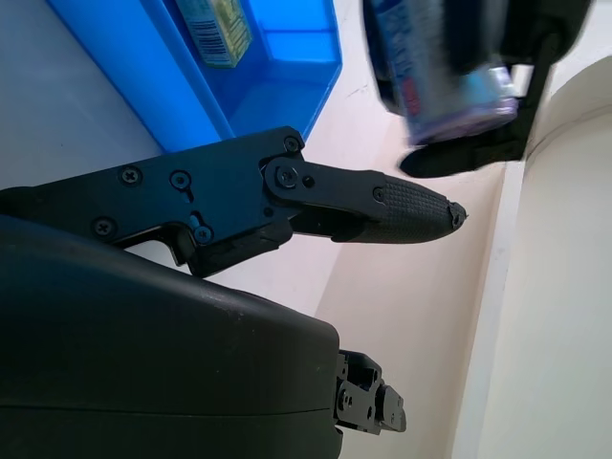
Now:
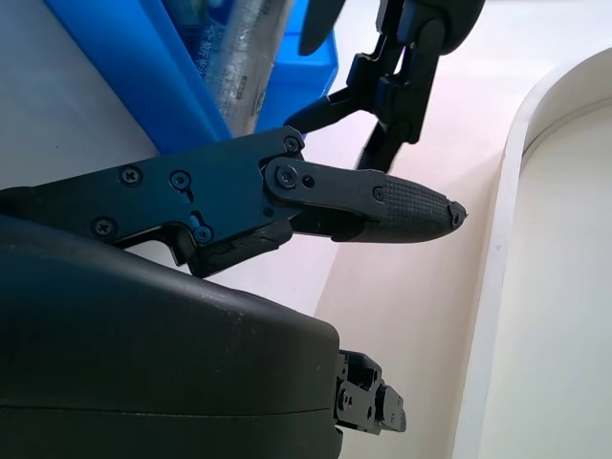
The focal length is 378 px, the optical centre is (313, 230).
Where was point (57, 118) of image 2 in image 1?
[61, 116]
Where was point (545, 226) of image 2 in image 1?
[548, 230]
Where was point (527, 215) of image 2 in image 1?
[530, 219]
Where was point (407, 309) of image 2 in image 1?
[408, 312]
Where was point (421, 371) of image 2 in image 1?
[421, 374]
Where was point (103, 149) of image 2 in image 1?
[106, 148]
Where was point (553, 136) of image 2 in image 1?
[557, 140]
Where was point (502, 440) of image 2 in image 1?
[501, 445]
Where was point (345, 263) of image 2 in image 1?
[347, 264]
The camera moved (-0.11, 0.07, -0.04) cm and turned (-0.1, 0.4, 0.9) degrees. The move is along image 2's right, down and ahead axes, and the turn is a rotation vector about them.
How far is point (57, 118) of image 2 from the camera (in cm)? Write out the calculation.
Match in image 1: (61, 116)
Lens distortion: small
With the camera's turn undone = (61, 116) rotated by (0.1, -0.4, -0.9) degrees = (55, 119)
Shift in x = 55 − 57 = -2 px, too small to triangulate
Estimated depth ≈ 18.8 cm
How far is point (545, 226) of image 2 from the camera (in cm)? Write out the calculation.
Match in image 1: (548, 230)
Lens distortion: small
With the camera's turn undone = (548, 230) rotated by (0.1, -0.4, -0.9) degrees = (544, 226)
Shift in x = 544 − 545 = -1 px, too small to triangulate
Estimated depth ≈ 42.2 cm
